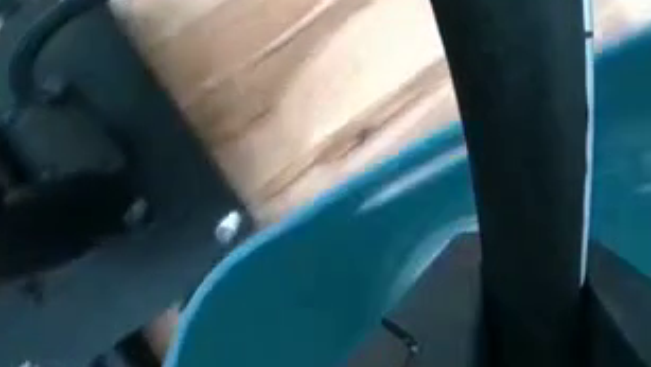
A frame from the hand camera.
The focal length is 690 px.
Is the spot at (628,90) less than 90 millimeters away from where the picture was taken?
nope
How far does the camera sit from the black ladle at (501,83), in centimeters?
6.9 centimeters
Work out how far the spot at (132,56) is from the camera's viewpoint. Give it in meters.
0.285 meters
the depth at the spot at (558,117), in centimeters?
6.9 centimeters
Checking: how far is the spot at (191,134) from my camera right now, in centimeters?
28.1 centimeters
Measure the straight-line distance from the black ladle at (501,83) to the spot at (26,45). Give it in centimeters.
24.1 centimeters
